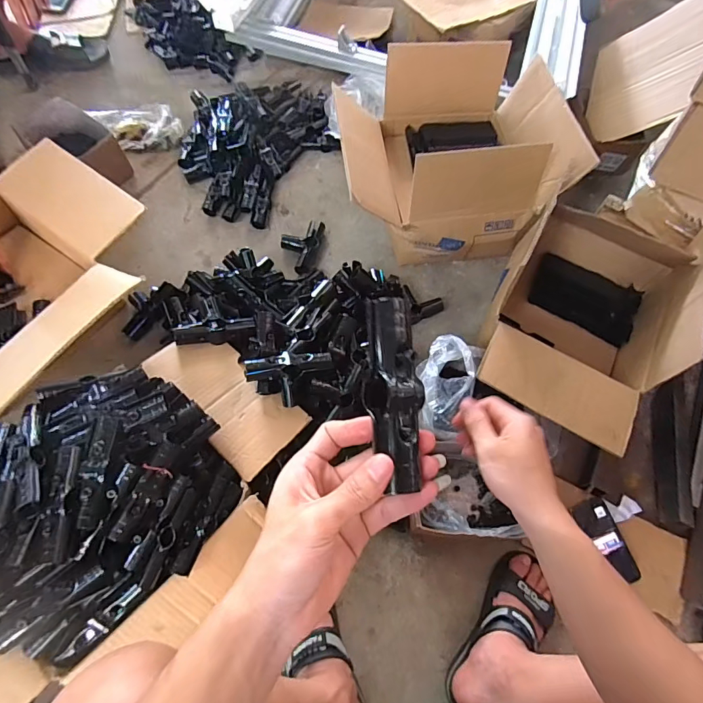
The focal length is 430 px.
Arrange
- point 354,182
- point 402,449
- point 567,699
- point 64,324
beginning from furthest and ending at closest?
1. point 354,182
2. point 64,324
3. point 567,699
4. point 402,449

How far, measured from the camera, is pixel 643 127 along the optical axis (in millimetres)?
1015

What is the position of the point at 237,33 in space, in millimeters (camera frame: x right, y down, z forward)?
(-286, -803, 1139)

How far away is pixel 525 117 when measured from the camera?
95.2 cm

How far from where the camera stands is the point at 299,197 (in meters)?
1.067

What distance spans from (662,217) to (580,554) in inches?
29.30

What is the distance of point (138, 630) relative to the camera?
0.539 metres

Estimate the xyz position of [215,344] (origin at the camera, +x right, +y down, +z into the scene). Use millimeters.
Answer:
(-228, -11, 734)

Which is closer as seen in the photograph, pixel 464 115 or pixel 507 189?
pixel 507 189

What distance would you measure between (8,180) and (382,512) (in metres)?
0.970

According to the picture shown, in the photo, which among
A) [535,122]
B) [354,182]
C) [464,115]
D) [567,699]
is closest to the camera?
[567,699]

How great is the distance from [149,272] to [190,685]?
2.801 feet

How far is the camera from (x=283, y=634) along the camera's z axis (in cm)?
25.3

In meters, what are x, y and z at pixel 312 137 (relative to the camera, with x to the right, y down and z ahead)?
(-0.097, -0.546, 1.131)

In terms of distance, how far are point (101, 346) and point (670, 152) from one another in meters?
1.090

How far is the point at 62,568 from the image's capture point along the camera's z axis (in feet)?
1.696

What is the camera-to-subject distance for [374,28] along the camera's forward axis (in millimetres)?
1357

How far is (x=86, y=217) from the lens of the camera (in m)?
0.814

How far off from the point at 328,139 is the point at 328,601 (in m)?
1.122

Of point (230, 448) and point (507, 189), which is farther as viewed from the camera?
point (507, 189)

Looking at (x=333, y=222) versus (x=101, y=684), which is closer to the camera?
(x=101, y=684)

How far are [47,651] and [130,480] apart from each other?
229 mm

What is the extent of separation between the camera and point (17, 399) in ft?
2.037
